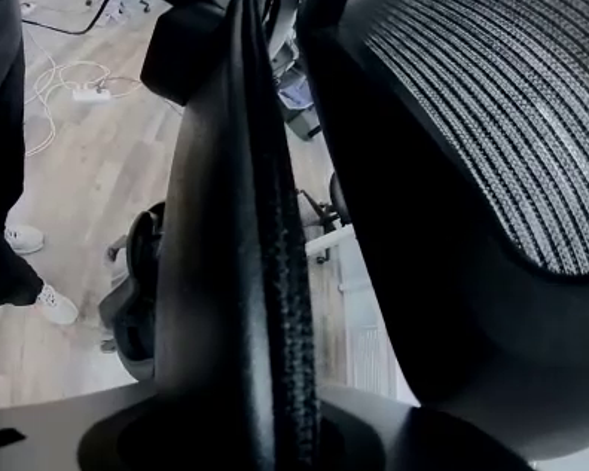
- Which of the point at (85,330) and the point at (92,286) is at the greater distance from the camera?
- the point at (92,286)
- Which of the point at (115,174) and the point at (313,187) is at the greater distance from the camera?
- the point at (313,187)
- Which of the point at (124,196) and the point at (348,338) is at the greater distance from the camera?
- the point at (348,338)
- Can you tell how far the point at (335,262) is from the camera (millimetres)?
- ~2014 mm
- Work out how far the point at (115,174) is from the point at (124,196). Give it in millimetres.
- ~125 mm
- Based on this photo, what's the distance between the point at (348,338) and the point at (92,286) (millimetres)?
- ~1849 mm
